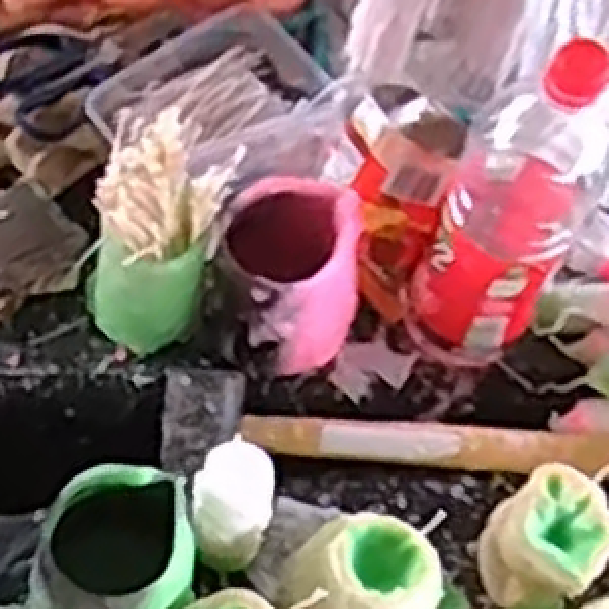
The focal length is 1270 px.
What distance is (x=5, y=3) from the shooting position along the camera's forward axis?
0.93 meters

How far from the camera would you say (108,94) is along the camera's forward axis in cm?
88.1

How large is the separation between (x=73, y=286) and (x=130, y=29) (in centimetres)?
20.6

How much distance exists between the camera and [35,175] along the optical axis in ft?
2.84

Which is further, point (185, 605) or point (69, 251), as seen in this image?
point (69, 251)

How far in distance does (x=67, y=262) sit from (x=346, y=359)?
0.20 metres

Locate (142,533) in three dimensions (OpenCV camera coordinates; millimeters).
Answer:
(-85, 120, 657)

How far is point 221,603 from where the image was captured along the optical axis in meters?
0.67

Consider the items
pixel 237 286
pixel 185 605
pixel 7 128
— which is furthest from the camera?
pixel 7 128

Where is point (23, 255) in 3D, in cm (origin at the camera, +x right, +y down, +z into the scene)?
(-18.3, -3.2, 82.5)

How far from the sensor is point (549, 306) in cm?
84.5

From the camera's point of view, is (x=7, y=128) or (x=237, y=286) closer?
(x=237, y=286)

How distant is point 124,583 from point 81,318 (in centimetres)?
24.0

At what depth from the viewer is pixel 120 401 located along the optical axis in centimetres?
81.8

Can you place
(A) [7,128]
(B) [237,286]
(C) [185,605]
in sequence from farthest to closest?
(A) [7,128], (B) [237,286], (C) [185,605]

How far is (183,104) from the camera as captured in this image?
904 millimetres

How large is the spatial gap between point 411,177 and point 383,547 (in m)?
0.24

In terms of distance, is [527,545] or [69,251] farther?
[69,251]

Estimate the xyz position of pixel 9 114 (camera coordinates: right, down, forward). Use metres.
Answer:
(-0.203, -0.130, 0.876)

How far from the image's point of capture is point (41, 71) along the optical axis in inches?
35.04

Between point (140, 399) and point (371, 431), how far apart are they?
150mm

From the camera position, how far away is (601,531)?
2.382ft

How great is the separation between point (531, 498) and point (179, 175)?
0.28 metres
